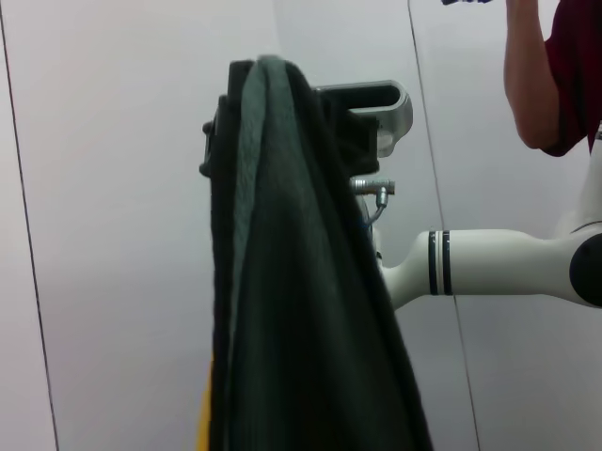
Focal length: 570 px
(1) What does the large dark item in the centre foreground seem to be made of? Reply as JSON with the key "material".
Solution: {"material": "fabric"}
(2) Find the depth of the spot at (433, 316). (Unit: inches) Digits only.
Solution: 44.9
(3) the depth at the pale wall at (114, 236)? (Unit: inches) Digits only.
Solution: 29.3
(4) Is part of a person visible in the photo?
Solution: Yes, part of a person's arm is visible at the upper right.
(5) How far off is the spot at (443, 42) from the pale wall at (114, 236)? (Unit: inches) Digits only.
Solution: 31.6
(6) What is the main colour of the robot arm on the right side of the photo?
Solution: White
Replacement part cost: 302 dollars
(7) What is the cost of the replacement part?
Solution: 302 dollars
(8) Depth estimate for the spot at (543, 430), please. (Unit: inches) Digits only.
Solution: 45.8
